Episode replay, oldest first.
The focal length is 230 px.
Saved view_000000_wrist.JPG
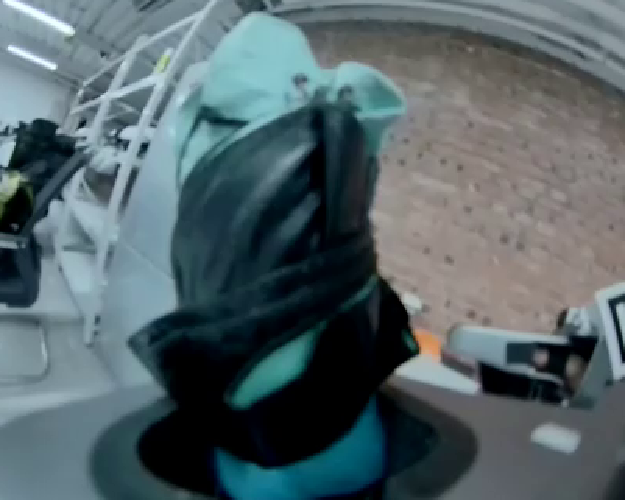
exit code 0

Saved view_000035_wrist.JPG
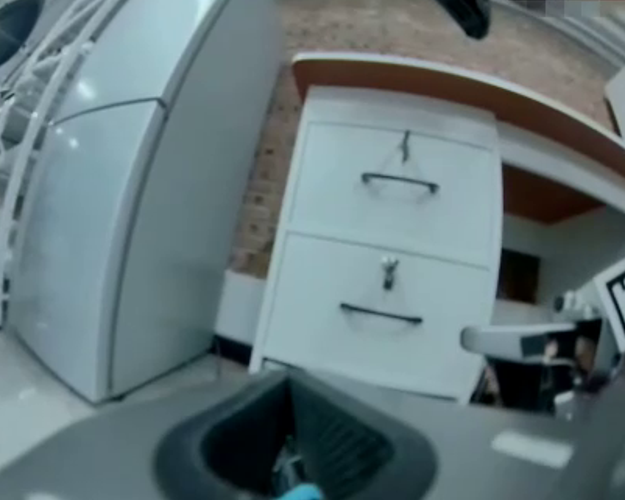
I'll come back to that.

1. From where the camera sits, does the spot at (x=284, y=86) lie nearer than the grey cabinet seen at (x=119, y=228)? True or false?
False
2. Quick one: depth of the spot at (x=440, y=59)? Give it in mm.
About 949 mm
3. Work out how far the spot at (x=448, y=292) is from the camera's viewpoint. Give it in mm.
About 306 mm
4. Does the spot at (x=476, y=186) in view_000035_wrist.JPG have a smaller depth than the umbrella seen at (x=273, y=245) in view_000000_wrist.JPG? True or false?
False
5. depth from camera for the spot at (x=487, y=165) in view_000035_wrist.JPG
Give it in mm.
About 321 mm
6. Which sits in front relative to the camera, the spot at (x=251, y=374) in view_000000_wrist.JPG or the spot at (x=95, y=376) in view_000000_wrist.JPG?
The spot at (x=251, y=374) in view_000000_wrist.JPG
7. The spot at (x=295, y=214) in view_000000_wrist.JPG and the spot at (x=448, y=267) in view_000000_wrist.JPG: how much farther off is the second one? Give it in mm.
About 888 mm
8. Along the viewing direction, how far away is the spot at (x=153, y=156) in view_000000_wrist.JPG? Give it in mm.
About 806 mm
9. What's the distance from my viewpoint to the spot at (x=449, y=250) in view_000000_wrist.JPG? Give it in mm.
About 954 mm
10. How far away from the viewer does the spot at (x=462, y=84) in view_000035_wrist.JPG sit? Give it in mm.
About 296 mm
